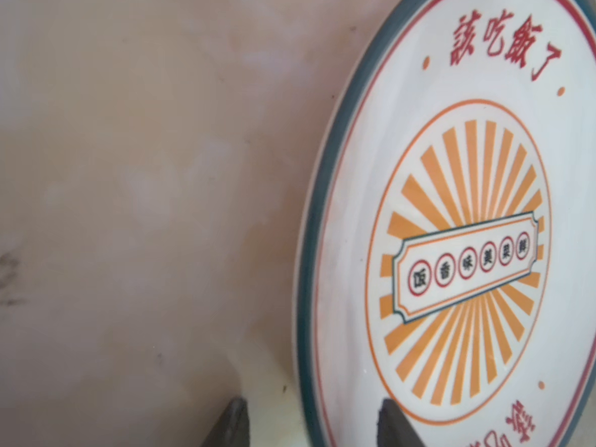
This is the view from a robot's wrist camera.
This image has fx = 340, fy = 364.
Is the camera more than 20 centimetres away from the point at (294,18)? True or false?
false
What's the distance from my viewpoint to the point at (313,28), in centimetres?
It's about 9.7 centimetres away.
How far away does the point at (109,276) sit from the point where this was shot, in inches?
3.1 inches.
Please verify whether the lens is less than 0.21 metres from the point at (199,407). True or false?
true
